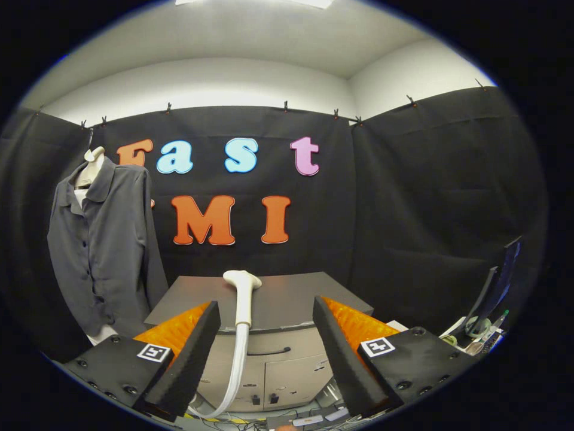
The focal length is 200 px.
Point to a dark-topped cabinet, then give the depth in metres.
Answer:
[290, 299], 0.499 metres

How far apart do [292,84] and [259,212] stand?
4.483 feet

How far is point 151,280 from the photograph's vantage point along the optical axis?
417 millimetres

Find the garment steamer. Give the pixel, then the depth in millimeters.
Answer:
(243, 299), 427 millimeters

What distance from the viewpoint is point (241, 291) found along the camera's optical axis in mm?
467

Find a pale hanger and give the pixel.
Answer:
[91,164]

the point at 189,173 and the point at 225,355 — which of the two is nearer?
the point at 225,355

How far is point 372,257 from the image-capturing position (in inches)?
47.19

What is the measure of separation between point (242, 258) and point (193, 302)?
30.24 inches

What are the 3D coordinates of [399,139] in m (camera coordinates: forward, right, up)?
(1.021, 0.734, 0.557)

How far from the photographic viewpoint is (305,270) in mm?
1308

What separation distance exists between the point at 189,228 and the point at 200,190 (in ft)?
0.90

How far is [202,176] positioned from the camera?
3.528 ft

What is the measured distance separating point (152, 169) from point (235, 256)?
2.733 ft

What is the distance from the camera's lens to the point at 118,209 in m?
0.38

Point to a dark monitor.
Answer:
[502, 278]

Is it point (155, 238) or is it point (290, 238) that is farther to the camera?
point (290, 238)

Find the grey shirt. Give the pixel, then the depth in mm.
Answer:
(101, 245), 349 mm

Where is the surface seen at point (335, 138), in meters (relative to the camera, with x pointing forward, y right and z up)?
(1.330, 0.371, 0.654)

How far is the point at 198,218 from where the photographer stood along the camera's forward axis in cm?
108.2

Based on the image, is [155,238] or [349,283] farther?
[349,283]

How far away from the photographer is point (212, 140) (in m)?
1.09
